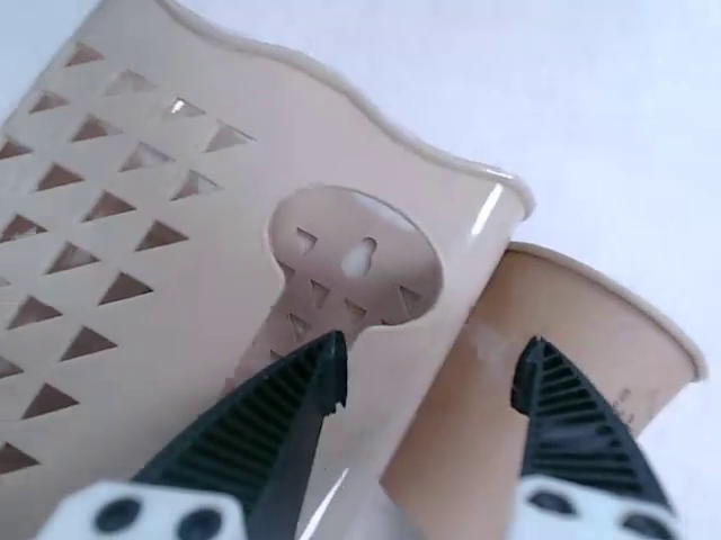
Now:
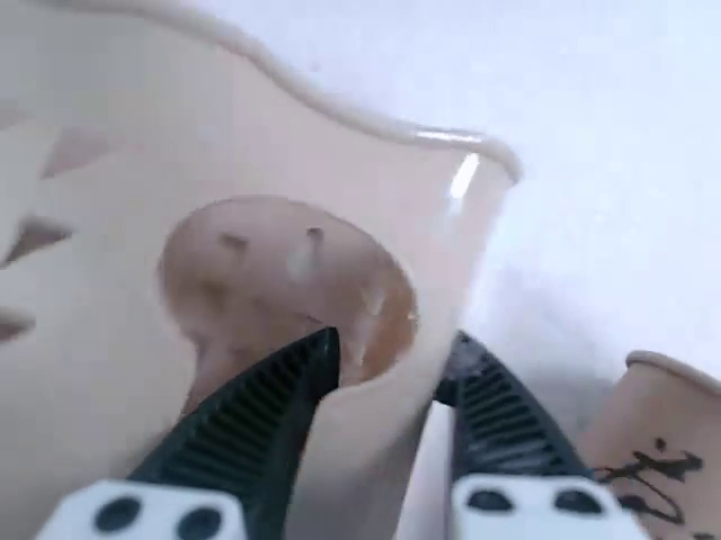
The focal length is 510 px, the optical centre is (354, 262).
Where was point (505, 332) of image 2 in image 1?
hidden
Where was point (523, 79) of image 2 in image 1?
[528, 124]
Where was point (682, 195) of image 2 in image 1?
[657, 224]
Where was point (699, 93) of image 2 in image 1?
[672, 143]
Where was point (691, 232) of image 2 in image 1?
[665, 255]
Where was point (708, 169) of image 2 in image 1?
[679, 204]
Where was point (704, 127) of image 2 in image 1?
[676, 170]
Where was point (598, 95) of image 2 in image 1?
[589, 140]
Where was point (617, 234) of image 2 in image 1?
[604, 253]
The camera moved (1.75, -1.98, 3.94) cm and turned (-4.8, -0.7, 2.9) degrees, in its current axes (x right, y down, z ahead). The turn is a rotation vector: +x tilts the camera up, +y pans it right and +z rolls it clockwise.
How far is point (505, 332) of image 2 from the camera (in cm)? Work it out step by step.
In image 1: hidden, so can't triangulate
Depth ≈ 19.7 cm
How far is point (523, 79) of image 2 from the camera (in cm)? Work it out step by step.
In image 1: (528, 124)
Lens distortion: small
Corrected for the turn = (528, 124) rotated by (4.8, 0.7, -2.9) degrees = (531, 67)
Shift in y = 67 - 79 = -12 px
Pixels from centre = 67 - 262 = -195 px
Depth = (focal length * move down - pixels from centre * move ahead) / shift = (510 * (-1.98) - (-195) * 3.94) / (-12) = (-1009.8 - (-768.3)) / (-12) = -241.5 / (-12) = 20.1 cm
